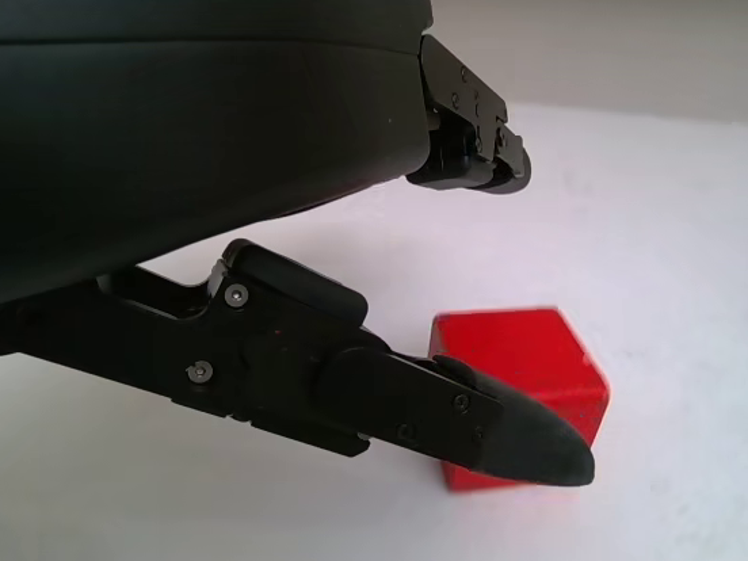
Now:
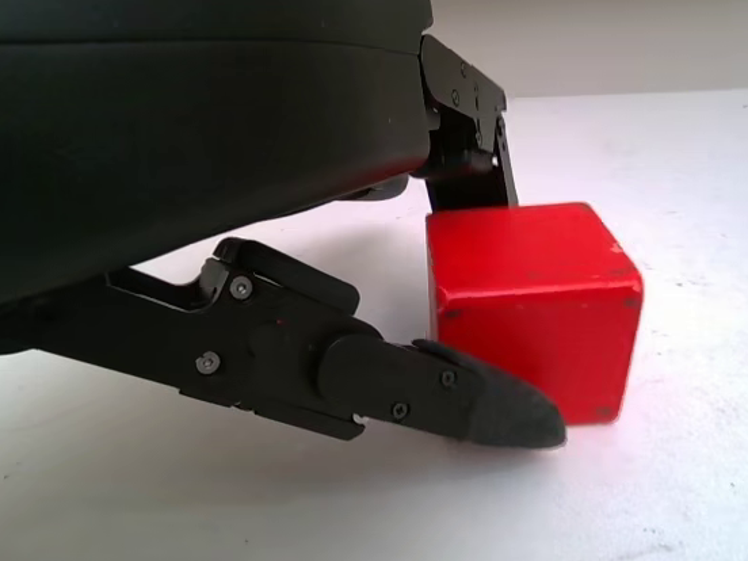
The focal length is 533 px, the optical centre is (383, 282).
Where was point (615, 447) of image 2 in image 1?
[579, 516]
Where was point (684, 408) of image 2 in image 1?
[631, 484]
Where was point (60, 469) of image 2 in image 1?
[125, 515]
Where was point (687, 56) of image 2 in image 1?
[656, 93]
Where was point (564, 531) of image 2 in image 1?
out of view
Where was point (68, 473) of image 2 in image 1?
[133, 520]
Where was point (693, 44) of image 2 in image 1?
[662, 82]
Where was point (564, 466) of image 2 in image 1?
[540, 531]
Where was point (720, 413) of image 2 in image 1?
[656, 490]
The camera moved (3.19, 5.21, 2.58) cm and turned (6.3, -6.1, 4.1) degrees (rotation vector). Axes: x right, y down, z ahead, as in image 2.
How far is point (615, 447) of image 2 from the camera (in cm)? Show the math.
In image 1: (579, 516)
Lens distortion: small
Corrected for the turn = (579, 516) rotated by (-6.3, 6.1, -4.1) degrees = (681, 585)
Shift in y = 585 − 447 = 138 px
Pixels from centre = 585 − 282 = 303 px
Depth = (focal length × move down − pixels from centre × move ahead) / shift = (533 × 5.21 − 303 × 2.58) / 138 = (2776.93 − 781.74) / 138 = 1995.19 / 138 = 14.5 cm
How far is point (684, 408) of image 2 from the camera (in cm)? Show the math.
In image 1: (631, 484)
Lens distortion: small
Corrected for the turn = (631, 484) rotated by (-6.3, 6.1, -4.1) degrees = (737, 546)
Shift in y = 546 − 408 = 138 px
Pixels from centre = 546 − 282 = 264 px
Depth = (focal length × move down − pixels from centre × move ahead) / shift = (533 × 5.21 − 264 × 2.58) / 138 = (2776.93 − 681.12) / 138 = 2095.81 / 138 = 15.2 cm
